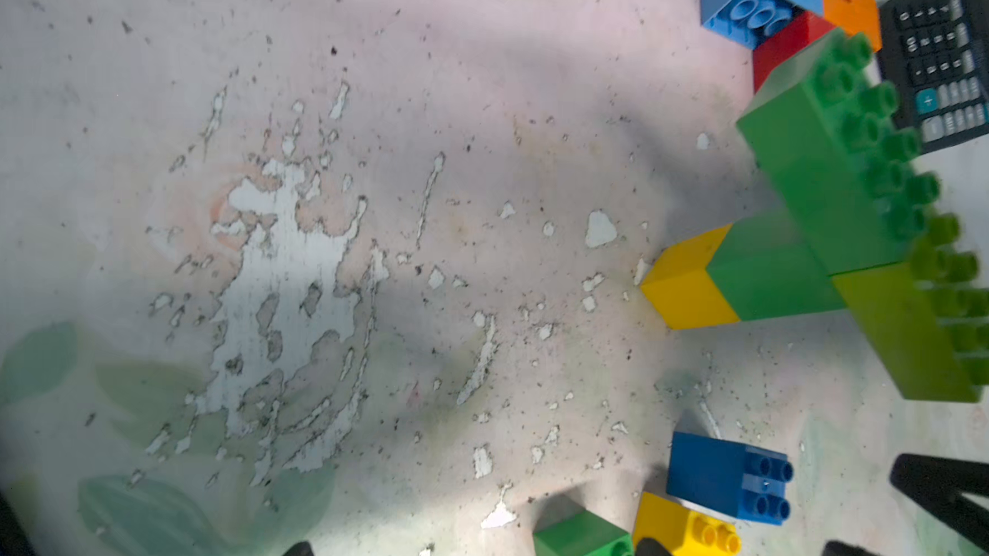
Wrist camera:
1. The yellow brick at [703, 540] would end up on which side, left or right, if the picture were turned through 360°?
right
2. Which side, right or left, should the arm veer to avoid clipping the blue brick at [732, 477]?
left
